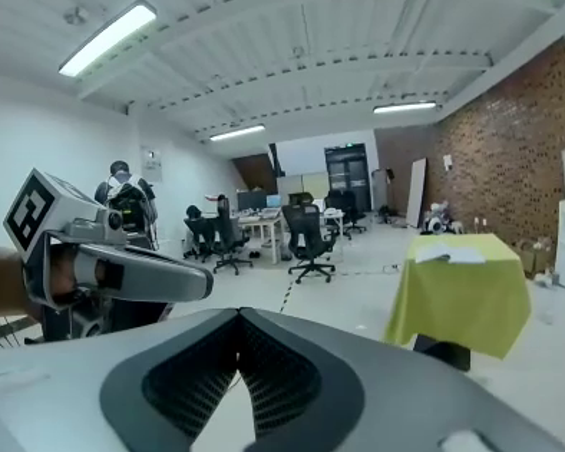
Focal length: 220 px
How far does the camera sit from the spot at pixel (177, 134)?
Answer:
3.77 meters
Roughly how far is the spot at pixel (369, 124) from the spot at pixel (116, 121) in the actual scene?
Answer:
5.06 meters
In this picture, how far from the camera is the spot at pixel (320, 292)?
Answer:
2.54 meters
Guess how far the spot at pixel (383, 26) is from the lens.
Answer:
1.85 meters
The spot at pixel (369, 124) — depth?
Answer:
4.59 meters
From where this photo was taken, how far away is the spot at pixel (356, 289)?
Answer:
2.52 meters
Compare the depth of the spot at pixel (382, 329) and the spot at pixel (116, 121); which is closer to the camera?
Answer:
the spot at pixel (382, 329)
